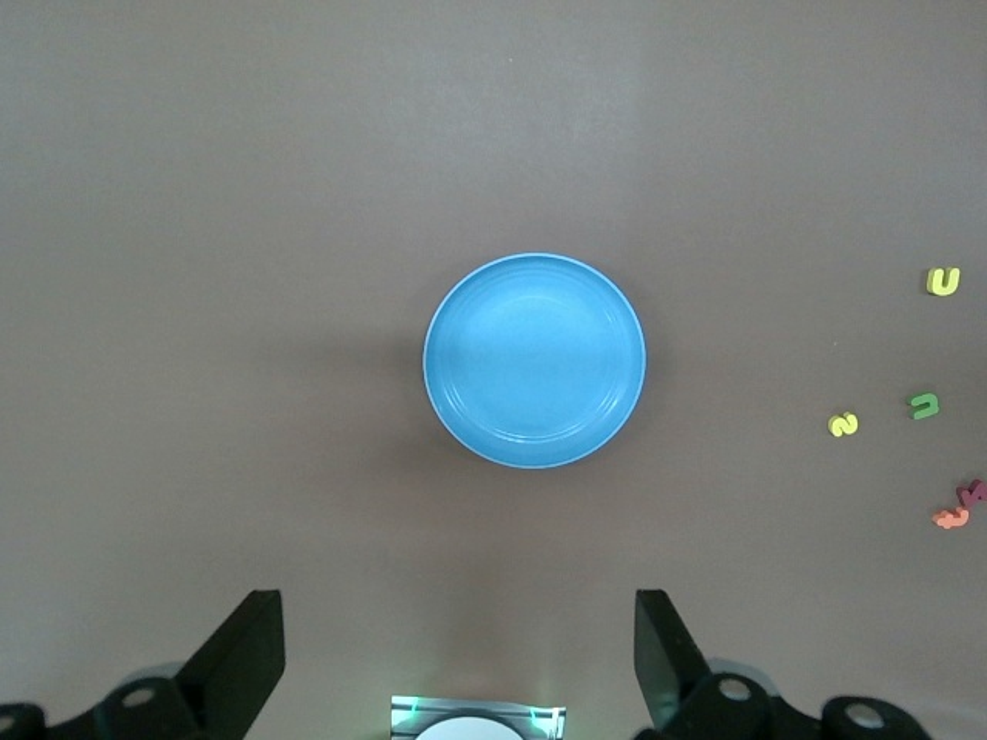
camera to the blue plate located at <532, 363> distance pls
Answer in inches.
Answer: 21.6in.
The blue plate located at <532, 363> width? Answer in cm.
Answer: 19.6cm.
